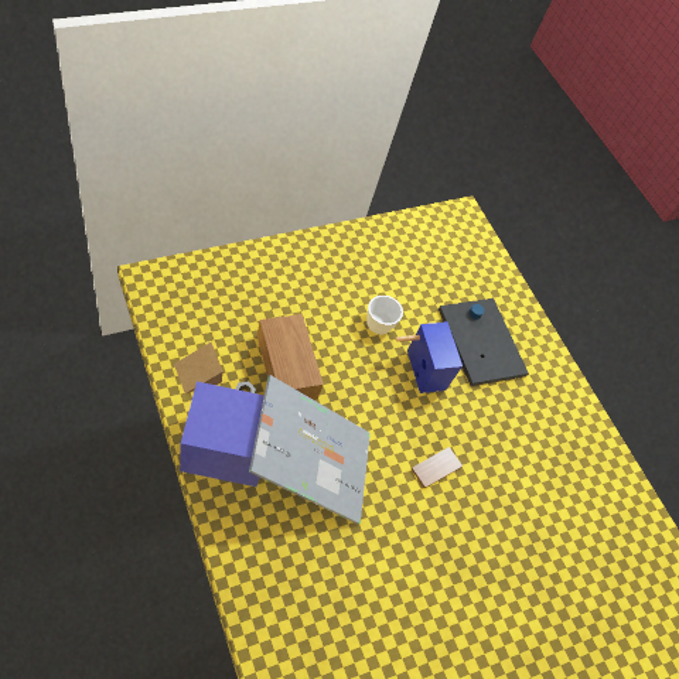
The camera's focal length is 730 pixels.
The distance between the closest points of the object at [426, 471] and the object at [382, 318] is 189 millimetres.
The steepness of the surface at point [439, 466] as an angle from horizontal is 0 deg.
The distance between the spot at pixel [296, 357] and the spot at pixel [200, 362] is 131 millimetres.
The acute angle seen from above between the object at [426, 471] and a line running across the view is 33 deg.
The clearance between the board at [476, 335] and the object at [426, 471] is 109 millimetres.
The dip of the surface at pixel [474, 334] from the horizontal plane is 0 deg.
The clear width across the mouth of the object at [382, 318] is 47 millimetres.
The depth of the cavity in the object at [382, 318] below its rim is 33 millimetres.
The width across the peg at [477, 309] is 20 millimetres.
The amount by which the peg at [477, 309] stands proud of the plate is 13 millimetres.
